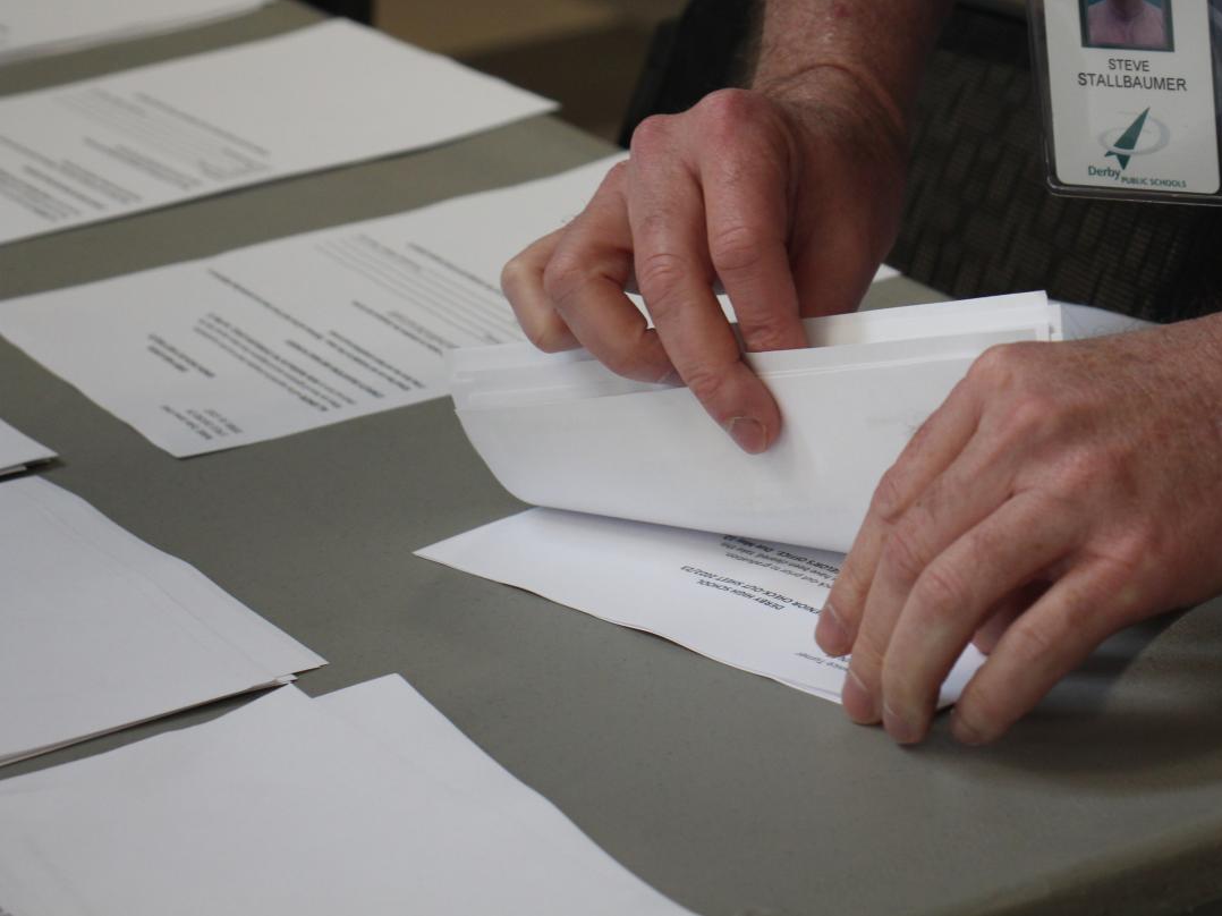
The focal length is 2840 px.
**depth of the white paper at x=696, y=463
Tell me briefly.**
80.7cm.

